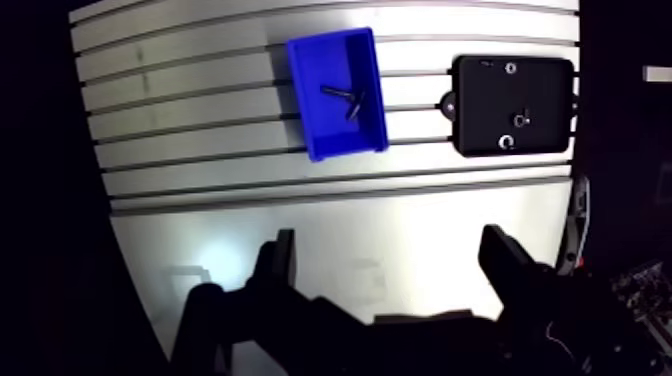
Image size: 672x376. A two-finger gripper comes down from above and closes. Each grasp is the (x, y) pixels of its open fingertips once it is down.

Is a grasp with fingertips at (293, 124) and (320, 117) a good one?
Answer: Yes

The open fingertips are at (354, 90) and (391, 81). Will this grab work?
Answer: Yes

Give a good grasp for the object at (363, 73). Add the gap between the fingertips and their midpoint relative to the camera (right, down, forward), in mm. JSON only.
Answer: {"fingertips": [[316, 98], [383, 88]], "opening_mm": 90, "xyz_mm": [38, -131, 497]}

